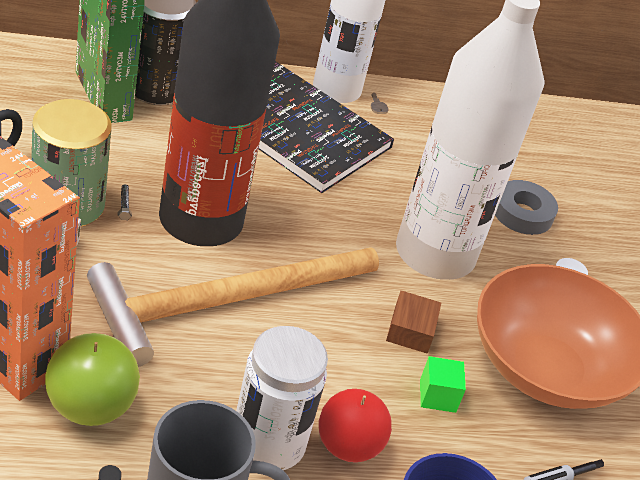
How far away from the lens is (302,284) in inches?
46.66

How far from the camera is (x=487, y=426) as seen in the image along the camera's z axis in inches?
43.84

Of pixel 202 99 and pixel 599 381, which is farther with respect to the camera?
pixel 599 381

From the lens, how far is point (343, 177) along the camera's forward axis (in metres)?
1.336

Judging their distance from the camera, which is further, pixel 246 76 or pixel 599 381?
pixel 599 381

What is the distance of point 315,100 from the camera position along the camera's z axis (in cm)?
140.8

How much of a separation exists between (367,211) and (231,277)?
210mm

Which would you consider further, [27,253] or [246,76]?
[246,76]

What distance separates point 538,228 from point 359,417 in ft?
1.310

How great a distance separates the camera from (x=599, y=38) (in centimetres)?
164.9

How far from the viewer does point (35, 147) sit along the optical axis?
1146 millimetres

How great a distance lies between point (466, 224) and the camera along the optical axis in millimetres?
1195

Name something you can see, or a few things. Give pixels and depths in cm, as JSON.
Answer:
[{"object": "jar", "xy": [283, 393], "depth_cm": 96.0}, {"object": "bolt", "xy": [124, 209], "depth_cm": 121.6}]

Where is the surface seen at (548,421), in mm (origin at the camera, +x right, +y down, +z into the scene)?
(214, 170, 1132)

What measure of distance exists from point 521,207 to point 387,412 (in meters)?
0.378

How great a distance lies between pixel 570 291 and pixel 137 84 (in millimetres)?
528

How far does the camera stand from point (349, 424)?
3.338 feet

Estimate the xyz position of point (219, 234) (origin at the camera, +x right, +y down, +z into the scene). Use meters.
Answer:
(-0.101, -0.006, 1.211)
